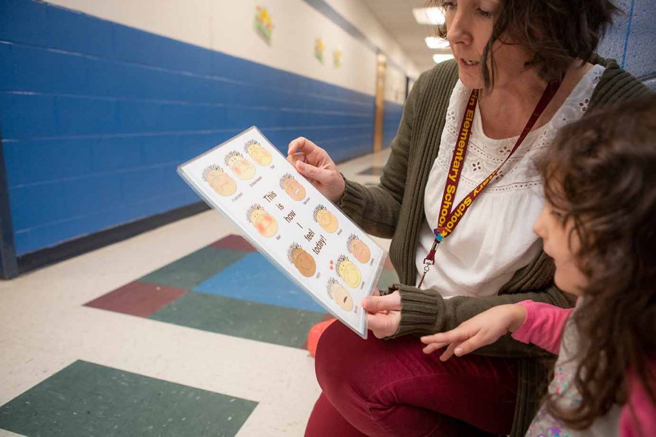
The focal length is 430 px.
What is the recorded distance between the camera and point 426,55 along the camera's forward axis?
12602 millimetres

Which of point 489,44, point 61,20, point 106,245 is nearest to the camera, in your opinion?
point 489,44

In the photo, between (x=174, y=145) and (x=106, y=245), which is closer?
(x=106, y=245)

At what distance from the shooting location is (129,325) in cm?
151

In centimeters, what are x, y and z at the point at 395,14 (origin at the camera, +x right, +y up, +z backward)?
(121, 365, -768)

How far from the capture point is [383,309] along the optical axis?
73 centimetres

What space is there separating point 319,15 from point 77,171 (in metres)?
3.96

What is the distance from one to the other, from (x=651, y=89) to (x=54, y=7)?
7.32 ft

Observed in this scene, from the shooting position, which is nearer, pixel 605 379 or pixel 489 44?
pixel 605 379

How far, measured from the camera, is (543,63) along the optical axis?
2.45 ft

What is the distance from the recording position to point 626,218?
45cm

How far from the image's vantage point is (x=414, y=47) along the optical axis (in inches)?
439

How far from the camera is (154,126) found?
8.56ft

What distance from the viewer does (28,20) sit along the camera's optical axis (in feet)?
5.90

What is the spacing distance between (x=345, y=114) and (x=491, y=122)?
5.81m

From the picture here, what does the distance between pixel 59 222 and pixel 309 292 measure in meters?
1.90

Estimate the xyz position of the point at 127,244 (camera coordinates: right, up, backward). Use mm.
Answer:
(-1110, -142, -2375)

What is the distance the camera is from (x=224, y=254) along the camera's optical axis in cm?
230

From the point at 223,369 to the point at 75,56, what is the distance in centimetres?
167

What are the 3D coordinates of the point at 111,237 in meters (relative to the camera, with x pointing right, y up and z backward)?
(-1.18, -0.11, -2.35)

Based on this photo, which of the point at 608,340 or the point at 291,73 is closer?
the point at 608,340

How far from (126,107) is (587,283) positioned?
2433mm

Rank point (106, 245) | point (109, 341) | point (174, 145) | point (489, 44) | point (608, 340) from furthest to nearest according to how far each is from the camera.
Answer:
point (174, 145) → point (106, 245) → point (109, 341) → point (489, 44) → point (608, 340)
